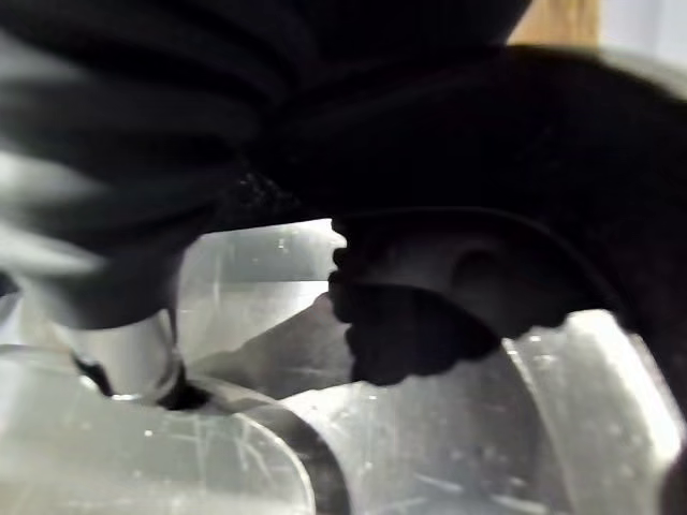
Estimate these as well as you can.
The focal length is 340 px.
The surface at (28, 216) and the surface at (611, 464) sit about 24.0 cm from each other.
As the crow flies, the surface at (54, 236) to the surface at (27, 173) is 2.0 cm.
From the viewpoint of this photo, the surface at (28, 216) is 9.6 cm away.
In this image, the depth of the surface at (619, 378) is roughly 16.2 cm.
